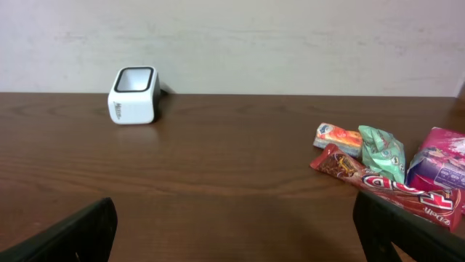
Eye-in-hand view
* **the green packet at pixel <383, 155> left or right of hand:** right
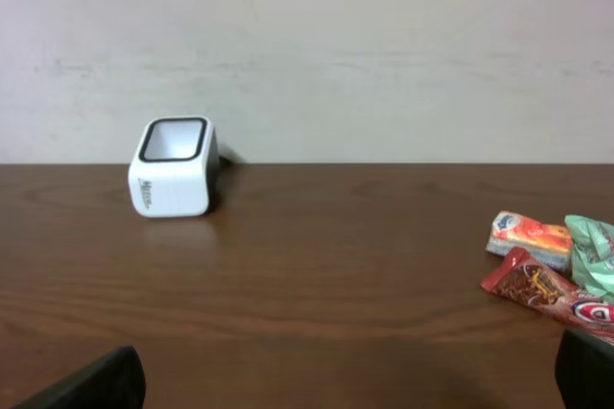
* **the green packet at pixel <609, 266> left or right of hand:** right
